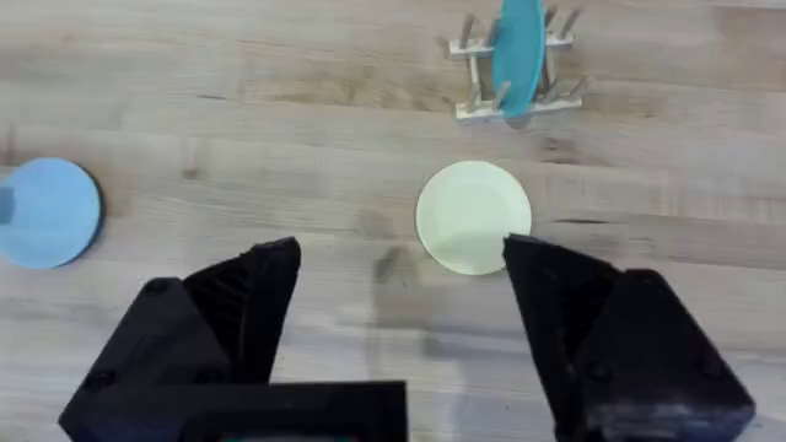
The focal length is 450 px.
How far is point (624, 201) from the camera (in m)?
0.46
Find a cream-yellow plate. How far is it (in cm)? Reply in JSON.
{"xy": [473, 217], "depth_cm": 45.0}
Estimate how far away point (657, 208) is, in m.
0.45
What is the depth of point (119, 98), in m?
0.48
